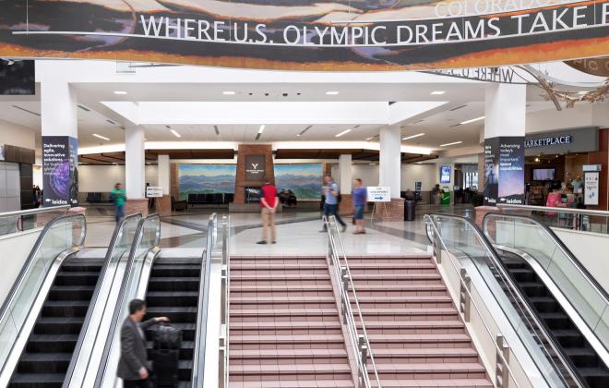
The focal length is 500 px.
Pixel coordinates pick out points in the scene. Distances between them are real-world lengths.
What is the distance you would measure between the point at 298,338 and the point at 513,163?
643cm

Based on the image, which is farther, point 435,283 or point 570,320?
point 435,283

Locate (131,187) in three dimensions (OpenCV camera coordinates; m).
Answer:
(-6.01, -0.21, 17.25)

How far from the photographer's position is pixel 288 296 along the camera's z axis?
8586 millimetres

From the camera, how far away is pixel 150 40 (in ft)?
24.3

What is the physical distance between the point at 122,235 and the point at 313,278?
338 cm

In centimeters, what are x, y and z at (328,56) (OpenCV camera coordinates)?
(39, -218, 789)

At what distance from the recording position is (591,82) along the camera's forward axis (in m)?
10.2

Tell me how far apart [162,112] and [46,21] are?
10461mm

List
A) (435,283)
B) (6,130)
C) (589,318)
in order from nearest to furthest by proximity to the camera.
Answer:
(589,318)
(435,283)
(6,130)

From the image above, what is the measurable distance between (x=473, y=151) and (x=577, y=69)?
17892 mm

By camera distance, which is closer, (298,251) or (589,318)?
(589,318)

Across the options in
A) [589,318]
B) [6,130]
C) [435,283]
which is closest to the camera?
[589,318]

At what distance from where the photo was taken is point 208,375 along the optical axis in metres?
6.14

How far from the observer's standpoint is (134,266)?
784 centimetres

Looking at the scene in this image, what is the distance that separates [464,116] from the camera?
16.6 meters

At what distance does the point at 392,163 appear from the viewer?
18.5 metres

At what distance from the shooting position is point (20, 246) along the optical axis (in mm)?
8008

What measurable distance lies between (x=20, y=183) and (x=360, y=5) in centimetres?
1595

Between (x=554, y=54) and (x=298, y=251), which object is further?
(x=298, y=251)

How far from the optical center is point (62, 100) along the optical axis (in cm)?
1046

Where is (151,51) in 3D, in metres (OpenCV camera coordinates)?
(-2.27, -2.12, 7.39)

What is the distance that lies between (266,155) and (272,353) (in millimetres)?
17788
